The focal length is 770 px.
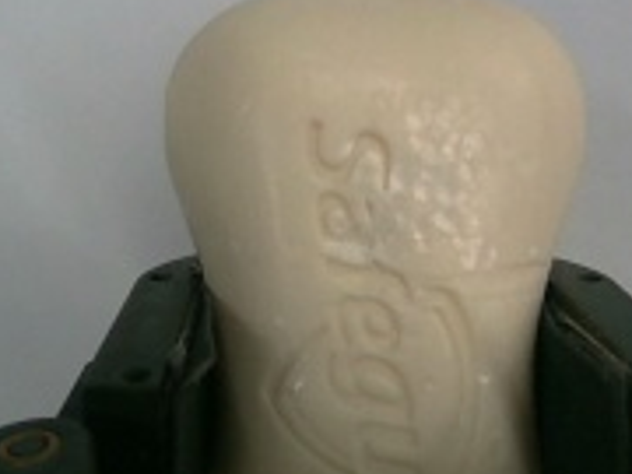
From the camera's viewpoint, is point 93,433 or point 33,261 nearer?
point 93,433

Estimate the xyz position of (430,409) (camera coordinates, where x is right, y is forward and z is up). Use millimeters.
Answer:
(12, 82, -19)

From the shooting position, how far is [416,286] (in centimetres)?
8.0

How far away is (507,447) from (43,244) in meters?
0.099

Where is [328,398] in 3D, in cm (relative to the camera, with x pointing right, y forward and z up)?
(0.1, 8.2, -1.8)

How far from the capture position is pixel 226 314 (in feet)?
0.281

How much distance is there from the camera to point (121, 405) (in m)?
0.069

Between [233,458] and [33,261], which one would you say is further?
[33,261]

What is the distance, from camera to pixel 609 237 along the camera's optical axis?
0.505ft

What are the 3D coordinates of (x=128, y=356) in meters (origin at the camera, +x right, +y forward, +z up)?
(-0.019, 0.075, -0.012)

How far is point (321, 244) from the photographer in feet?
0.257

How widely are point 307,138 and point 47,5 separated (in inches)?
3.91

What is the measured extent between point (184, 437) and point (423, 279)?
0.095 feet

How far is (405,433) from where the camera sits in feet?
0.269

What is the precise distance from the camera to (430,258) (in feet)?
0.259

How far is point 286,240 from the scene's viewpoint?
79 millimetres

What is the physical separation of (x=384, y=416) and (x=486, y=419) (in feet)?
0.040

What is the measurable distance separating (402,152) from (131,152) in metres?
0.088

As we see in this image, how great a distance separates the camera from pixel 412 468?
0.082 meters
